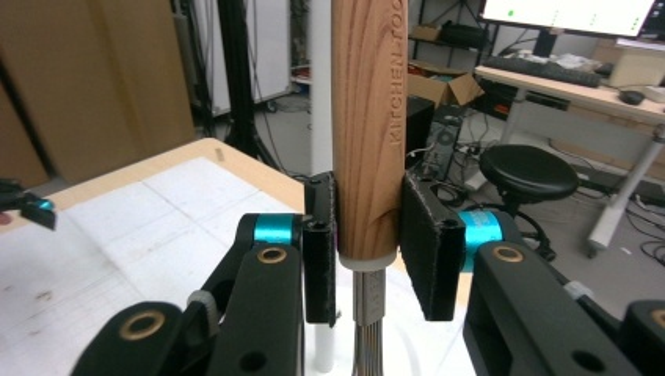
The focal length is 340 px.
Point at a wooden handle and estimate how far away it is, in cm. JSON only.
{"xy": [367, 19], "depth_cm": 8.3}
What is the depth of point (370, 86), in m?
0.088
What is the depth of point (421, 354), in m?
0.366
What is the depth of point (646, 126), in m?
1.436
